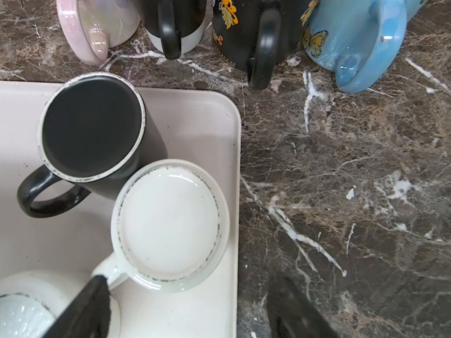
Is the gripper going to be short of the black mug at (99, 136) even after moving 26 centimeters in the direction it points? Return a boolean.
False
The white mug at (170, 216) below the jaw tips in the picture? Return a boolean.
False
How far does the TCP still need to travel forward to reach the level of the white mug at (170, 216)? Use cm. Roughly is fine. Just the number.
7
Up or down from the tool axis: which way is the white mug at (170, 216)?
down
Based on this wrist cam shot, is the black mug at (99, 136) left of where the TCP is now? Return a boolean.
True
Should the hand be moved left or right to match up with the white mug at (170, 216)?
left
